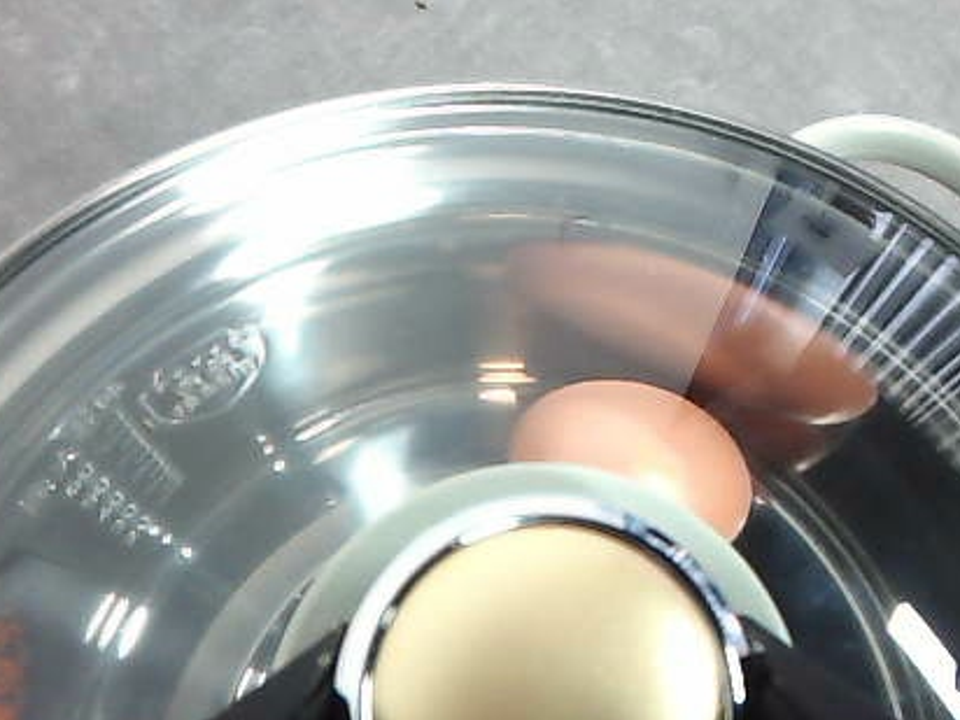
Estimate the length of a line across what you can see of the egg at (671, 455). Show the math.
True size ≈ 5.0 cm
Opposite edges: (534, 403), (754, 487)
Apparent size = √((754 - 534)² + (487 - 403)²) = 235 px
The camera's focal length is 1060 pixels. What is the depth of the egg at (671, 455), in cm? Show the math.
Depth = focal length · true size / apparent size = 1060 · 5.0 / 235 = 22.6 cm
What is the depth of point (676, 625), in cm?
11.3
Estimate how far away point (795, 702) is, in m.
0.111
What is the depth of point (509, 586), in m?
0.115
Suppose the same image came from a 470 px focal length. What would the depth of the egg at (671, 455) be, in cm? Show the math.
Depth = focal length · true size / apparent size = 470 · 5.0 / 235 = 10.0 cm
